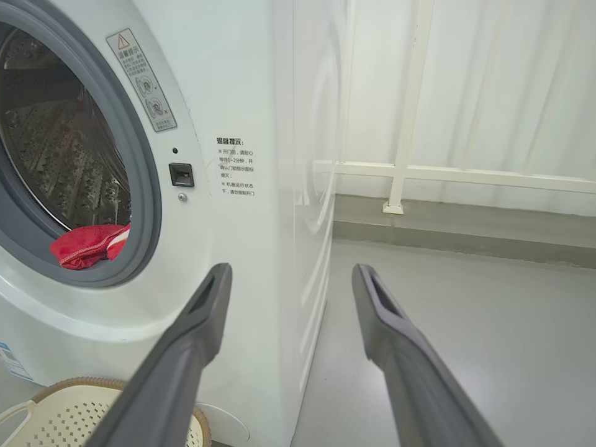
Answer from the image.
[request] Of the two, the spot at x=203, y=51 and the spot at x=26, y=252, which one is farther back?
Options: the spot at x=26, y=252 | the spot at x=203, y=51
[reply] the spot at x=26, y=252
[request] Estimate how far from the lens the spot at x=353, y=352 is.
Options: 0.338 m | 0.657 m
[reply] 0.657 m
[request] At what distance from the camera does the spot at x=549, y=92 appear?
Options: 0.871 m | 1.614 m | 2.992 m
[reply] 0.871 m
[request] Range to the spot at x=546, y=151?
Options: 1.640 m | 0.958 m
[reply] 0.958 m
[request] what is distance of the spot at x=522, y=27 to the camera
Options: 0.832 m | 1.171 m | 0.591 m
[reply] 0.832 m
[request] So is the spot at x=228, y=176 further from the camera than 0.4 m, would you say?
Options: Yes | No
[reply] No
